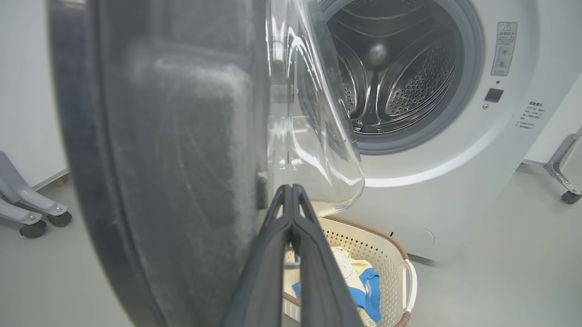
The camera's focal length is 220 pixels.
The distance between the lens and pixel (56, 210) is 66.9 cm.
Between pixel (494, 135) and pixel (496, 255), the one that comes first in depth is pixel (494, 135).
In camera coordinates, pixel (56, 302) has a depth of 48.3 cm.
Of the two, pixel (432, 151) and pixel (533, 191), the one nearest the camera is pixel (432, 151).
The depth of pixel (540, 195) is 85.7 cm.
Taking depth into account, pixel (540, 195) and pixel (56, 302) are 160.6 cm apart.
